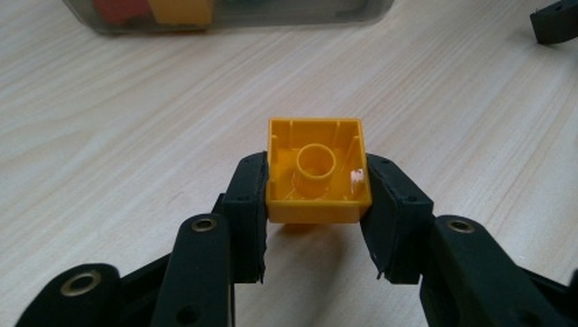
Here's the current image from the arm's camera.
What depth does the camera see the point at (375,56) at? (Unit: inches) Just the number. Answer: 6.8
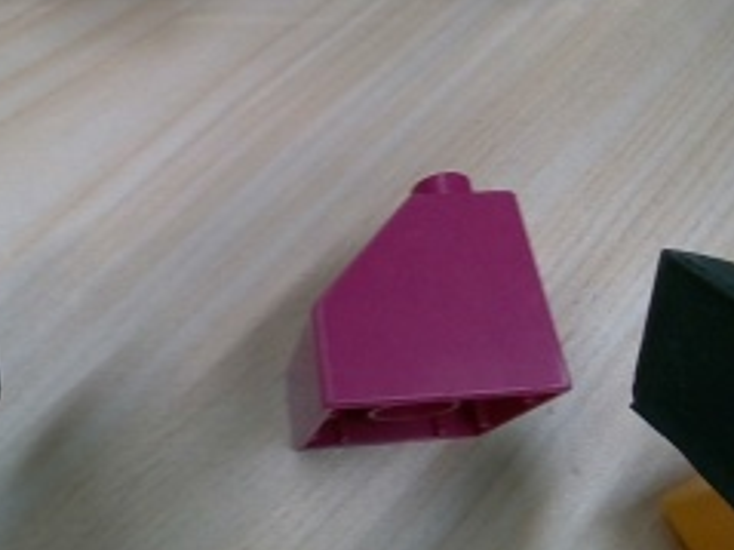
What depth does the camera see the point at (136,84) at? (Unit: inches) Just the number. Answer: 5.2
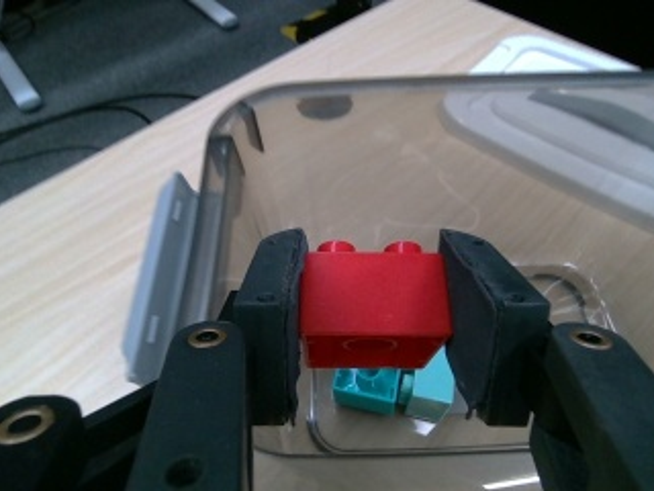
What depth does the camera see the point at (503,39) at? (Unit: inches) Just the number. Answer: 17.9
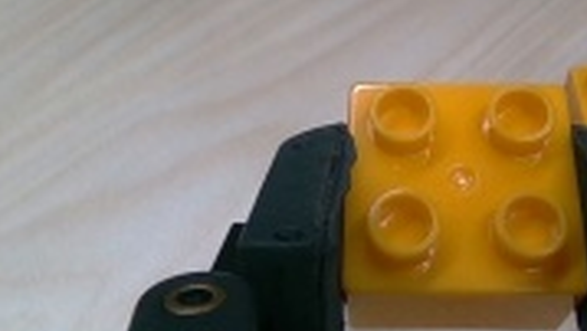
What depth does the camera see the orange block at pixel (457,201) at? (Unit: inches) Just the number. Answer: 3.7
